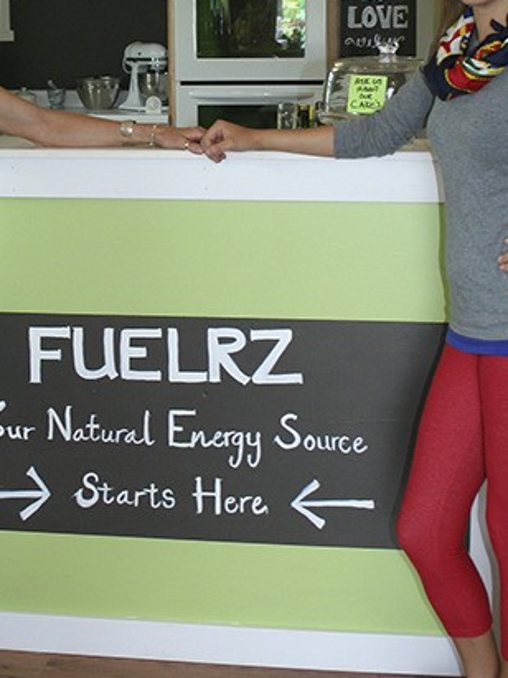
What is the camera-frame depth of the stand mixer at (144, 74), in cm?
704.7
